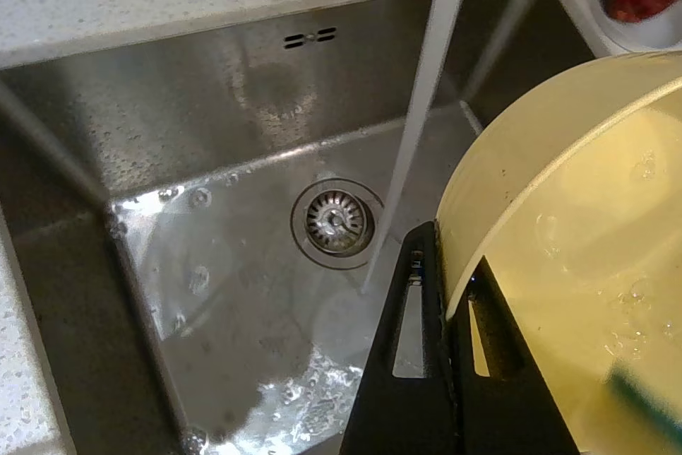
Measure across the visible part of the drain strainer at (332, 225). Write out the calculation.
Physical span ≈ 11.2 cm
Endpoints: (321, 264), (345, 180)
Span in the image = √((345 − 321)² + (264 − 180)²) = 87 px
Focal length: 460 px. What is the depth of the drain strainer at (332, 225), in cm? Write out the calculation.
Depth = focal length × physical span ÷ span in the image = 460 × 11.2 ÷ 87 = 59.2 cm
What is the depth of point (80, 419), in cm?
27.3
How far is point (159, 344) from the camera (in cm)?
48.0
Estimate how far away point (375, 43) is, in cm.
45.7
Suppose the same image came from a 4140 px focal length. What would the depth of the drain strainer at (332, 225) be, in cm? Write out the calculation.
Depth = focal length × physical span ÷ span in the image = 4140 × 11.2 ÷ 87 = 533.0 cm
